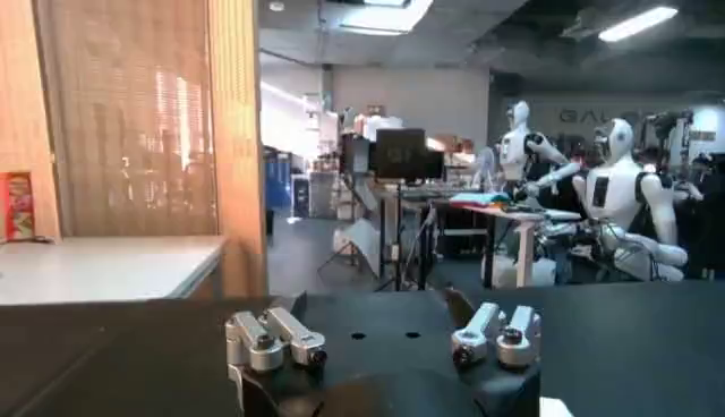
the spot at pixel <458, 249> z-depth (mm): 4351
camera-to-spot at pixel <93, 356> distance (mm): 468
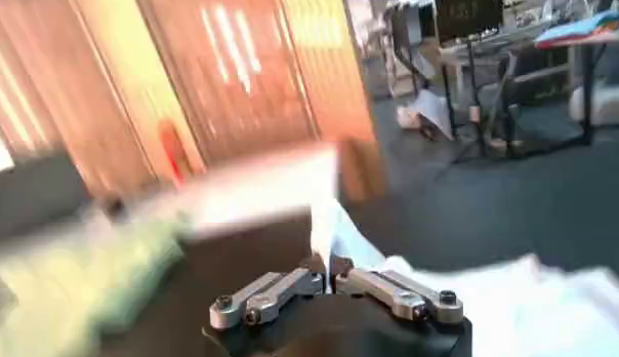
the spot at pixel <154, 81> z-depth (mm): 1345
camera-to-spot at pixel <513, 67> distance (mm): 2009
